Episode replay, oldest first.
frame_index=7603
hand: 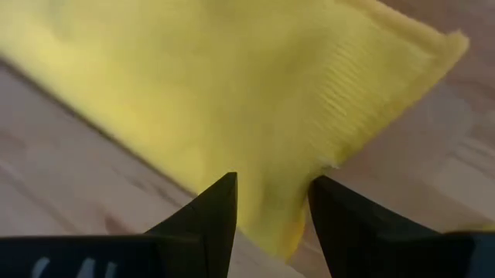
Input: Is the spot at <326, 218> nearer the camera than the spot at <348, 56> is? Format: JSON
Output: {"result": true}
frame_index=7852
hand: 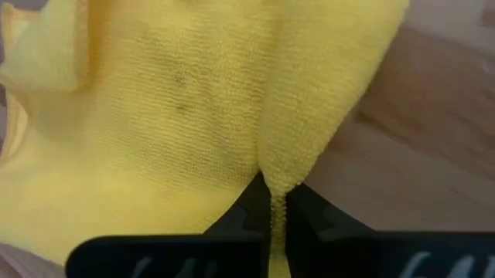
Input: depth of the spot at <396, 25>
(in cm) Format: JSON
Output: {"result_cm": 8.9}
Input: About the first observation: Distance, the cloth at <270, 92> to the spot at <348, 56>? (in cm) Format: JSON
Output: {"result_cm": 4.0}
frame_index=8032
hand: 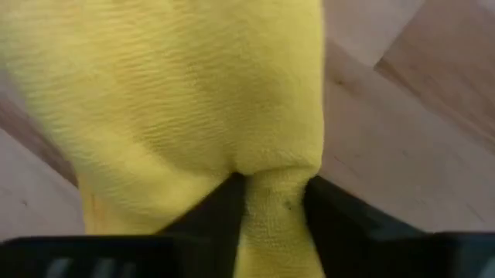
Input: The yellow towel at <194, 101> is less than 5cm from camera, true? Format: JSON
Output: {"result": false}
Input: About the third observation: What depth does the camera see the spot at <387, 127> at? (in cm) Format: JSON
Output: {"result_cm": 9.4}
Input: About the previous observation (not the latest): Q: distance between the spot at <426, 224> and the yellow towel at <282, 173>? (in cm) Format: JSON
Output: {"result_cm": 5.7}
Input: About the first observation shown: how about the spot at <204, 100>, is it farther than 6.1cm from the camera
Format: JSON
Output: {"result": true}
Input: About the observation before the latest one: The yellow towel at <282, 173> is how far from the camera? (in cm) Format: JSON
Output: {"result_cm": 9.4}
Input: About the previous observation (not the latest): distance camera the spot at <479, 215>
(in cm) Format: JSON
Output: {"result_cm": 8.7}
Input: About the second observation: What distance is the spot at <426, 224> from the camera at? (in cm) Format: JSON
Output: {"result_cm": 9.3}
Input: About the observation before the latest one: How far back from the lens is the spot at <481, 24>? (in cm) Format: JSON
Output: {"result_cm": 8.1}
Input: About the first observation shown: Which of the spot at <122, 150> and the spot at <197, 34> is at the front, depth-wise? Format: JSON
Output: {"result": "spot at <197, 34>"}
